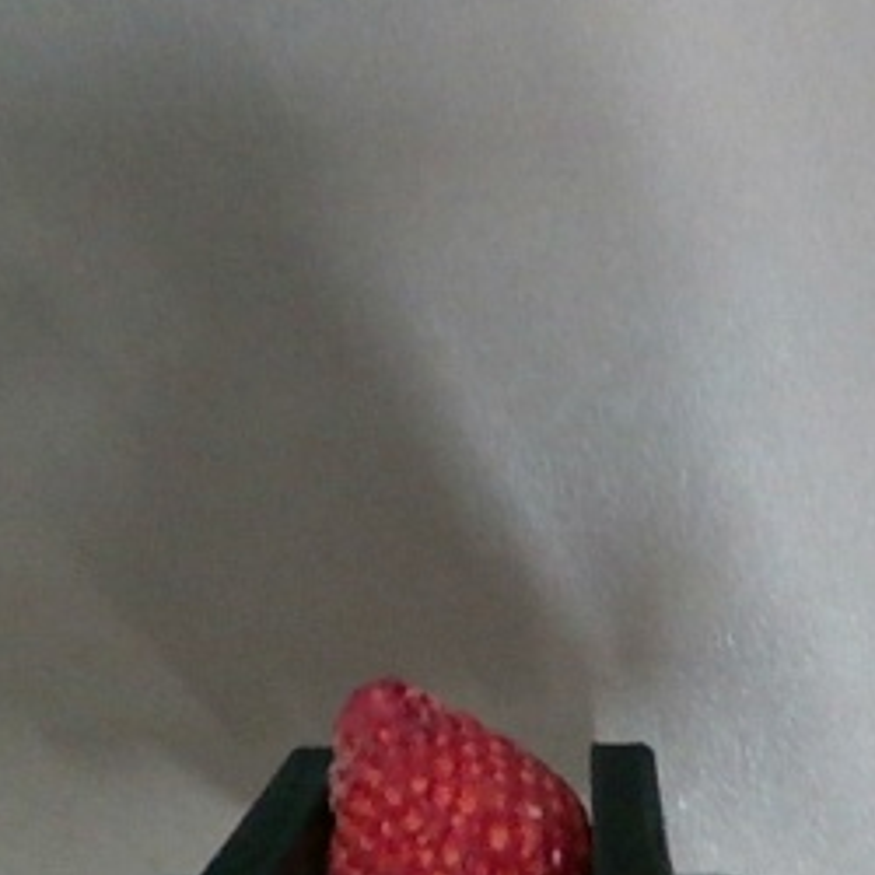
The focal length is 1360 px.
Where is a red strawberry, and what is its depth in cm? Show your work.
Position in the image: (463, 841)
Endpoints: (331, 862), (590, 869)
Size in the image = √((590 - 331)² + (869 - 862)²) = 259 px
Actual size ≈ 2.6 cm
Depth = focal length · actual size / size in the image = 1360 · 2.6 / 259 = 13.7 cm
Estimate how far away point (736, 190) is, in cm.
17.0
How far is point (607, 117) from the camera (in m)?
0.167
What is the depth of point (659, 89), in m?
0.168
